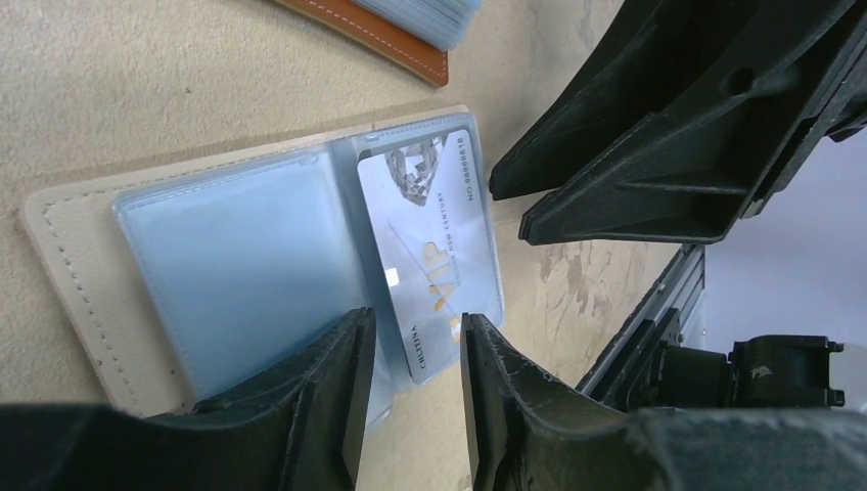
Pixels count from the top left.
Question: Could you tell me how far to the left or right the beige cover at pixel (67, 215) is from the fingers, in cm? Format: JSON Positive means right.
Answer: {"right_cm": -7.5}

